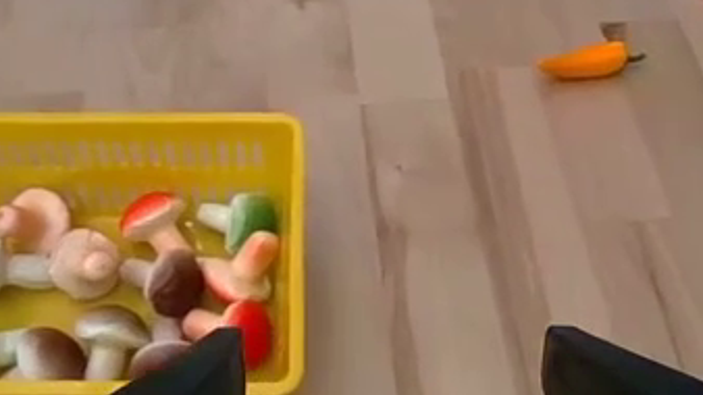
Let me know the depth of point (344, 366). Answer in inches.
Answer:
10.5 inches
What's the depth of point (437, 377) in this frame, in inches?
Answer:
10.5 inches
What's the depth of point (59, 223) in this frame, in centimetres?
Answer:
27.6 centimetres
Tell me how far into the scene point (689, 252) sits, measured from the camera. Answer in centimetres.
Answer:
30.6 centimetres
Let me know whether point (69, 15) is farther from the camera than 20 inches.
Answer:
no
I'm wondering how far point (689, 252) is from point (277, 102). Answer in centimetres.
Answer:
20.7 centimetres
